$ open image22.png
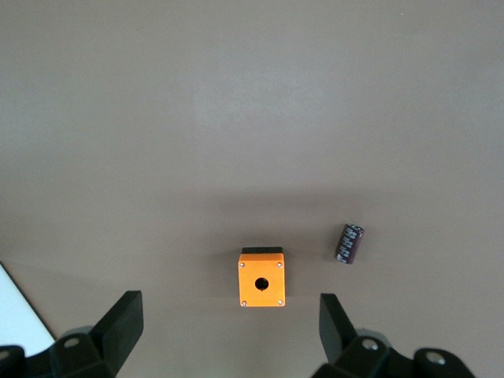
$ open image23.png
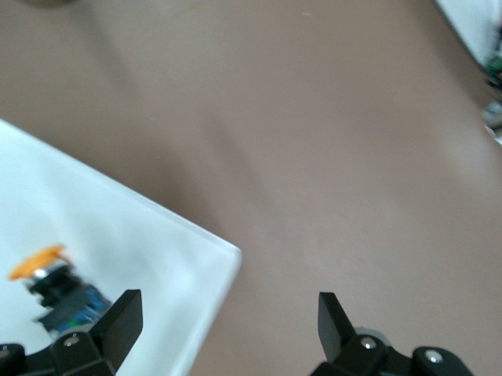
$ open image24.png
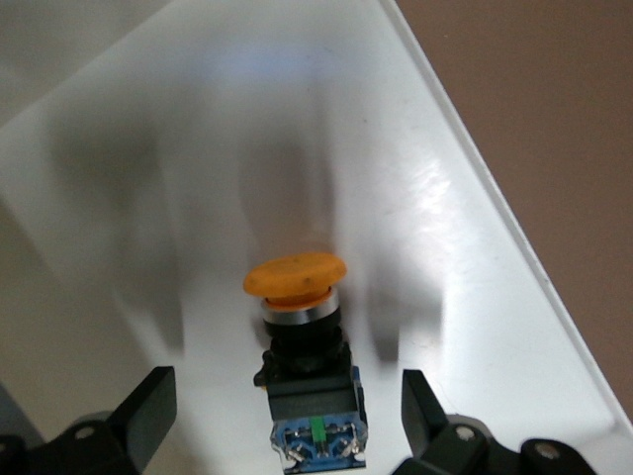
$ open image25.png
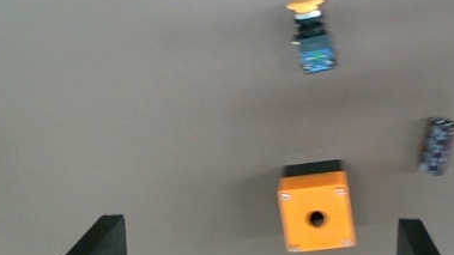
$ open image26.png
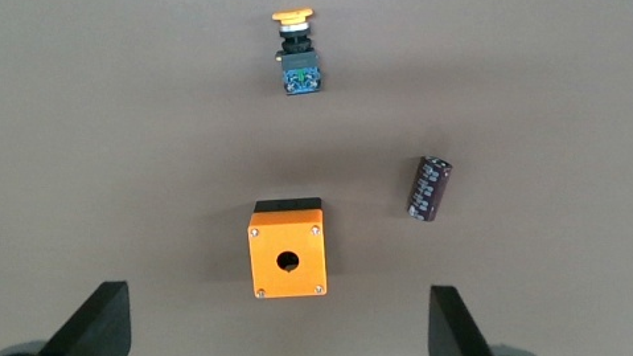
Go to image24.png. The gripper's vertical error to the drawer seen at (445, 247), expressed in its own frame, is 56 millimetres up.
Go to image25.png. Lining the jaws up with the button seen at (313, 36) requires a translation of 32 millimetres right and 47 millimetres up.
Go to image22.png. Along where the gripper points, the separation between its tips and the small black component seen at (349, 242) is 329 millimetres.
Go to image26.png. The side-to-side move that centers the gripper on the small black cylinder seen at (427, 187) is 125 millimetres right.
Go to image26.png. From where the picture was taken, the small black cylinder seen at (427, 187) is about 519 millimetres away.
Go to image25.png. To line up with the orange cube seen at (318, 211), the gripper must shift right.
